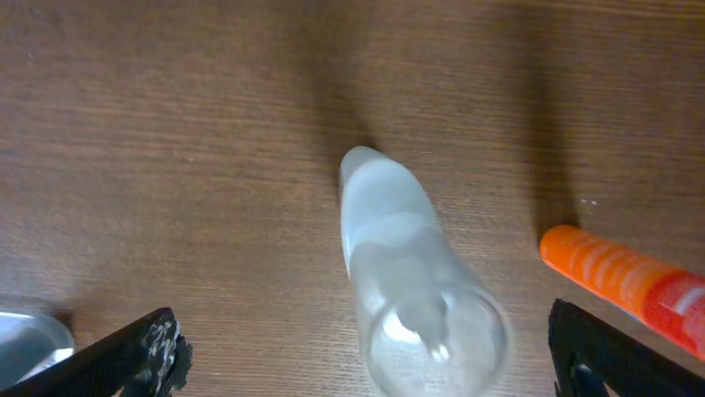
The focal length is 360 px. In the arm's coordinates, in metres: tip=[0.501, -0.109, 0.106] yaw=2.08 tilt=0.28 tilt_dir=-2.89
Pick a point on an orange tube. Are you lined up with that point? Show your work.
Orange tube: pixel (622, 275)
Going straight down, the gripper lands at: (335, 226)
Error right in the picture ≈ 0.125 m
Error up in the picture ≈ -0.009 m
Picture right, in the arm's axes = (cos(yaw), sin(yaw)) = (cos(2.08), sin(2.08)) = (-0.487, 0.873)
Picture up, in the arm's axes = (-sin(yaw), cos(yaw)) = (-0.873, -0.487)
Move = error right × picture right + error up × picture up = 0.125 × (-0.487, 0.873) + (-0.009) × (-0.873, -0.487) = (-0.053, 0.114) m
Target = tip + move = (0.501, -0.109) + (-0.053, 0.114) = (0.448, 0.005) m
Distance to move = √((-0.053)² + 0.114²) = 0.126 m
Lined up (within 0.02 m)? 0.126 ≥ 0.02, so no
